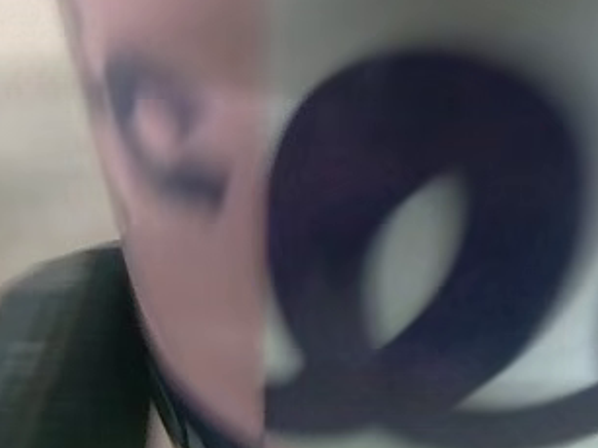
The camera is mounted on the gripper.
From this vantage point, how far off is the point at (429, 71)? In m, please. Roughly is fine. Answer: Around 0.04 meters.
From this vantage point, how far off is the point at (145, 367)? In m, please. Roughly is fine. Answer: Around 0.08 meters.
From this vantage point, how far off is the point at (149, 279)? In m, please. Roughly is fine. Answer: Around 0.06 meters.
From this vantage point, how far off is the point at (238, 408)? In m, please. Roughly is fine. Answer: Around 0.06 meters.
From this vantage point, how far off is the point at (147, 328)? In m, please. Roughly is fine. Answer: Around 0.07 meters.
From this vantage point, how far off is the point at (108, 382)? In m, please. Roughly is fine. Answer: Around 0.07 meters.
